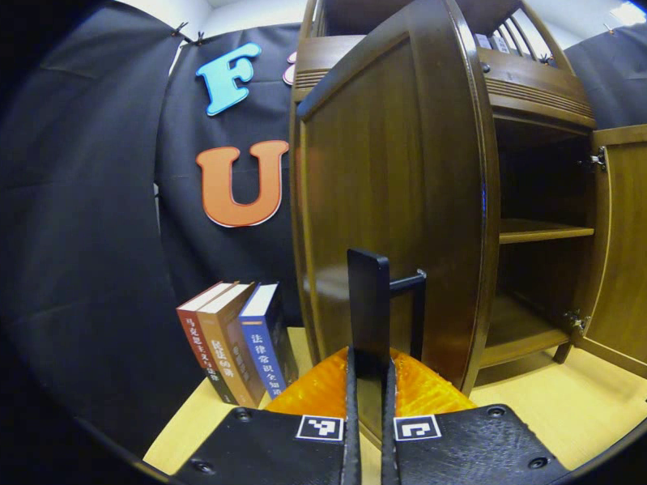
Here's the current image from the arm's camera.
Say which is more distant from the camera: point 516,288 or point 159,186. Point 159,186.
Estimate depth: point 180,327. No need to be exact. Write numbers in words. Seventy-five centimetres.
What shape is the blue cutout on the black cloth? It is shaped like the letter F.
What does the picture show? A gripper reaches toward a dark wooden cabinet with a bar handle, with books and colorful letters against a black cloth nearby.
The dark bar handle seen at 373,304 and point 180,327: distance? No need to be exact. Write numbers in words. Eighty-eight centimetres.
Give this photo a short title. Gripper at a Wooden Cabinet
Given the dark bar handle seen at 373,304 and point 498,95, return the one farther from the camera. Point 498,95.
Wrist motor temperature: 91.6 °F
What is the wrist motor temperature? 91.6 °F
